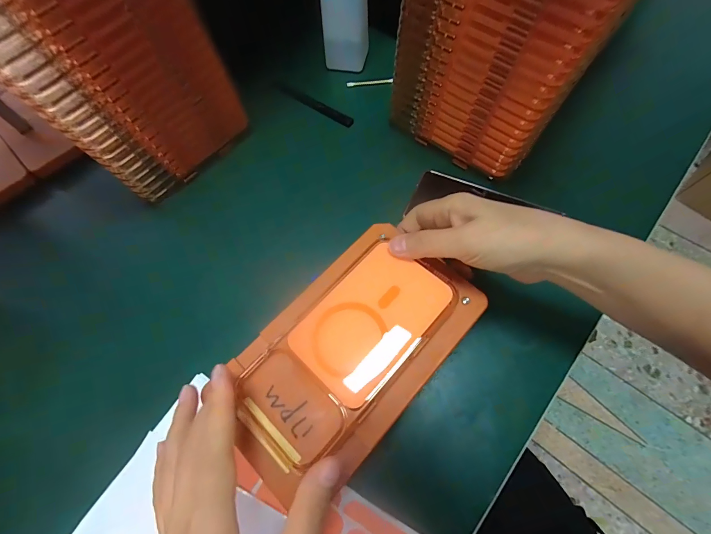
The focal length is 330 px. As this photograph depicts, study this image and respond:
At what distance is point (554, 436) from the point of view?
933 millimetres

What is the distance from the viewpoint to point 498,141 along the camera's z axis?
33.2cm

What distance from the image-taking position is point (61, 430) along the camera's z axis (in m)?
0.398

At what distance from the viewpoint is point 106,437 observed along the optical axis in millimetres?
441

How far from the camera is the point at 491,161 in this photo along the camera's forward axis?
358 millimetres

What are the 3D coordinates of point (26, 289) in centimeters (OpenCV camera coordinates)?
(-42.2, 2.9, 42.1)

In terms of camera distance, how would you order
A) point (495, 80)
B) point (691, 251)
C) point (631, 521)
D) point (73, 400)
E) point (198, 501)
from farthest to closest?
point (691, 251), point (631, 521), point (73, 400), point (495, 80), point (198, 501)

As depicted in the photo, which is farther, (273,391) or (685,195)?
(685,195)

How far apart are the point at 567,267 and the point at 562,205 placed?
0.645 meters

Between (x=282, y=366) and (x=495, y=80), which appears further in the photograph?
(x=495, y=80)

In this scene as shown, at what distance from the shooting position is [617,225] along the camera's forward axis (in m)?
0.645

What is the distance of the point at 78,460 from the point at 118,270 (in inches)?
11.23

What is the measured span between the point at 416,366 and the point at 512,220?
120 mm

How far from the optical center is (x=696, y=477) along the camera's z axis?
2.908ft

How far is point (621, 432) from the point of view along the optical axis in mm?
932

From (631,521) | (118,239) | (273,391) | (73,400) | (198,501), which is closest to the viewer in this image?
(198,501)

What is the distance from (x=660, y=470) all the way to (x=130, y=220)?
1419 millimetres

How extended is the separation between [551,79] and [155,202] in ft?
1.368

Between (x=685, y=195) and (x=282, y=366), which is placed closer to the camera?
(x=282, y=366)

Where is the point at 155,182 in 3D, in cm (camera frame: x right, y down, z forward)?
(-22.5, -9.6, 37.1)

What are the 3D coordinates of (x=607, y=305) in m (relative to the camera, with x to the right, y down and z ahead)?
(0.175, 0.027, 0.228)

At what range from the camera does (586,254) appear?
0.206 metres

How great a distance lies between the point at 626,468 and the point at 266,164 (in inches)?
47.27
